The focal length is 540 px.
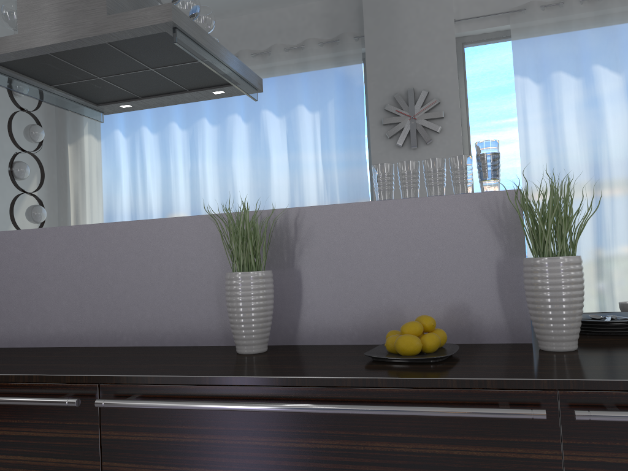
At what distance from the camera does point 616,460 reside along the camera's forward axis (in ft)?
3.53

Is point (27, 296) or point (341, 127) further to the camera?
point (341, 127)

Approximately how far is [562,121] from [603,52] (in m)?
0.60

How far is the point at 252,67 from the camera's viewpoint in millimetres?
5031

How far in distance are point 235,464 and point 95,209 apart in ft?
15.4

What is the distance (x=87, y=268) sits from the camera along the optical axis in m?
1.99

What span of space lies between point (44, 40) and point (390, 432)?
198 centimetres

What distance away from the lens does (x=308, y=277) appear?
1.75m

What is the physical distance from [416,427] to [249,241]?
720mm

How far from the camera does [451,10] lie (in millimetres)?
4484

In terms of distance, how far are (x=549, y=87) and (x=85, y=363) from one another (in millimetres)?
4037

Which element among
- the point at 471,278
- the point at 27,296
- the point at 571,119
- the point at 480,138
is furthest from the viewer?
the point at 480,138

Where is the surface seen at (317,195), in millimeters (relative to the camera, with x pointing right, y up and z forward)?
(30, 354, 4788)

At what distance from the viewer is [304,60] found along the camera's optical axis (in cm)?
490

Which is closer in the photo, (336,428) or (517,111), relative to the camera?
(336,428)

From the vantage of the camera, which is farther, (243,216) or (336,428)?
(243,216)

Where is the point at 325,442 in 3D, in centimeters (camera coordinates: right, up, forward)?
(3, -47, 124)

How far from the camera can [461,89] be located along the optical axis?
469 centimetres

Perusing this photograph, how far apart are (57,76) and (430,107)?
290 centimetres

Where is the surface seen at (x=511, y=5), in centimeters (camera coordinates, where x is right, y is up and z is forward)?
(164, 190, 450)

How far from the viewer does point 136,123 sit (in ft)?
17.6

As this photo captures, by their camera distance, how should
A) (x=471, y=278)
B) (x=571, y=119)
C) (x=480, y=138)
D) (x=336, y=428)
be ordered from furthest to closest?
(x=480, y=138), (x=571, y=119), (x=471, y=278), (x=336, y=428)

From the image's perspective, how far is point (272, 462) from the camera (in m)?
1.27
